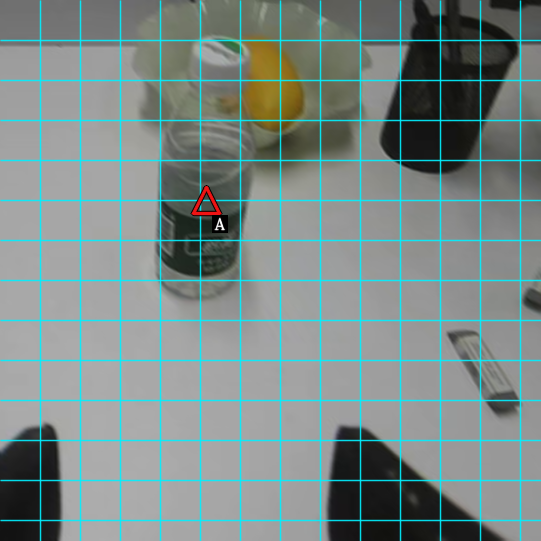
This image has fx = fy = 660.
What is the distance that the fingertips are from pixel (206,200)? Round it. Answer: 11 in
